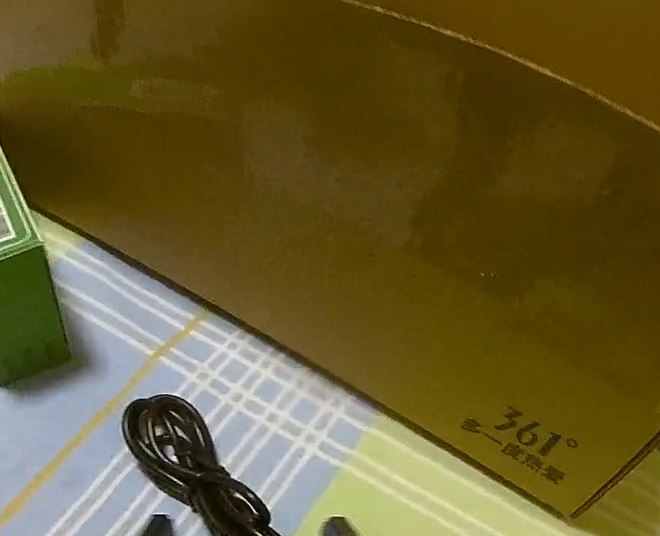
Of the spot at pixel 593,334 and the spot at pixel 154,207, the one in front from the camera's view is the spot at pixel 593,334.
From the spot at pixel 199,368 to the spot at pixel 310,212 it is 68 mm.
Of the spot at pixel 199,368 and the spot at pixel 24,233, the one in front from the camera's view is the spot at pixel 24,233.
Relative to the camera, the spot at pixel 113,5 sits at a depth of 146 mm.
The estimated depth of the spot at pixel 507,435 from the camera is 159 mm.
